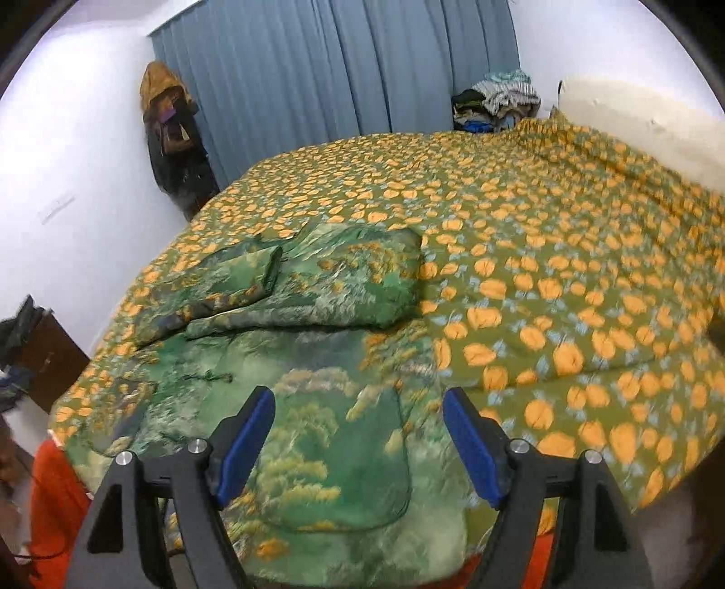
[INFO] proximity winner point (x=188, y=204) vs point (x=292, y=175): Point (x=292, y=175)
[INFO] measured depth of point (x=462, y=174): 31.7 in
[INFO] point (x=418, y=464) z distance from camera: 7.7 in
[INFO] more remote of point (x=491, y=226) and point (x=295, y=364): Point (x=491, y=226)
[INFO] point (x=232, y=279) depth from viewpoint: 17.5 in
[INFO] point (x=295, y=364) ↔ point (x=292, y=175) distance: 40.2 in
